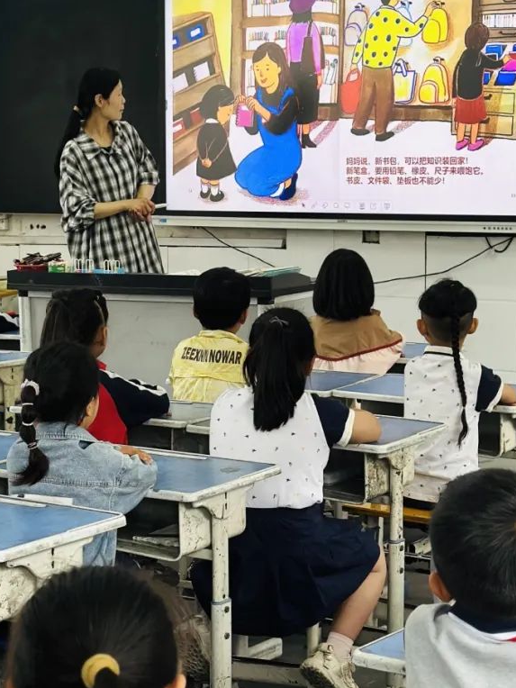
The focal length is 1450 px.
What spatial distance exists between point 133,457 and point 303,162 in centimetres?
370

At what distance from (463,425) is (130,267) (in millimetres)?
1853

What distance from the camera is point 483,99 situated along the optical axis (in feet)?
19.7

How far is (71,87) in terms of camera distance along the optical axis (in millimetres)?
7038

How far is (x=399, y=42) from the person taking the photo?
6168mm

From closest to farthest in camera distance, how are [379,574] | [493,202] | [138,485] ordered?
[138,485], [379,574], [493,202]

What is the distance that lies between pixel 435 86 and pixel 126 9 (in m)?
1.62

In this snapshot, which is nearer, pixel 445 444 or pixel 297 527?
pixel 297 527

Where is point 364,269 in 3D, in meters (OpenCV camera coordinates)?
(0.32, -0.23, 4.44)

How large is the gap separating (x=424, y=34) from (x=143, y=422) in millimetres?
2989

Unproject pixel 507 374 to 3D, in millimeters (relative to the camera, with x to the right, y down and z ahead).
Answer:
(1060, 127, 6275)

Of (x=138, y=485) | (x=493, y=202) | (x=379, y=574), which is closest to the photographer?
(x=138, y=485)

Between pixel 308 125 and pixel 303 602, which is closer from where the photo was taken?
pixel 303 602

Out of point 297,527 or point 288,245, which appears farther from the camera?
point 288,245

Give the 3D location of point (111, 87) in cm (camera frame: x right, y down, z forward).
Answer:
(-51, -90, 506)

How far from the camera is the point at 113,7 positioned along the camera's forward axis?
686 cm

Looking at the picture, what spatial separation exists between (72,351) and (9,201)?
460 cm

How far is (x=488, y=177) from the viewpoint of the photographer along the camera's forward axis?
603 cm

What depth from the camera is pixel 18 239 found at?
739 cm

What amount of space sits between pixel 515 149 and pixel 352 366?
1.79 m

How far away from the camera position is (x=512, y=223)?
5994mm

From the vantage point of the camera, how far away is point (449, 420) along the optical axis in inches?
153

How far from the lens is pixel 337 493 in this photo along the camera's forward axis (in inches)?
151
